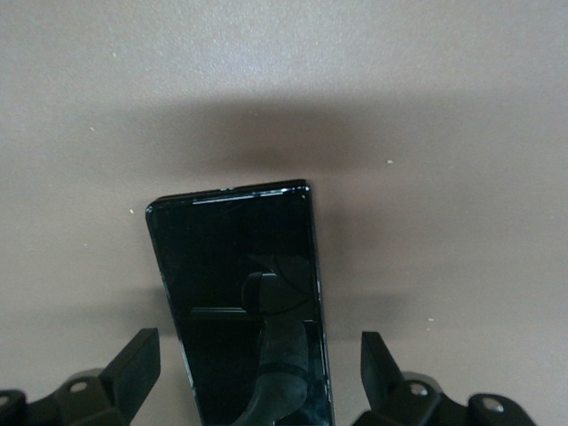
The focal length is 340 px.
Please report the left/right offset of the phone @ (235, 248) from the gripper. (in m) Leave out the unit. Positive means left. 0.012
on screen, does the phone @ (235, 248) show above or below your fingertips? above
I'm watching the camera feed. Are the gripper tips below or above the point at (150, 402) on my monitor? above
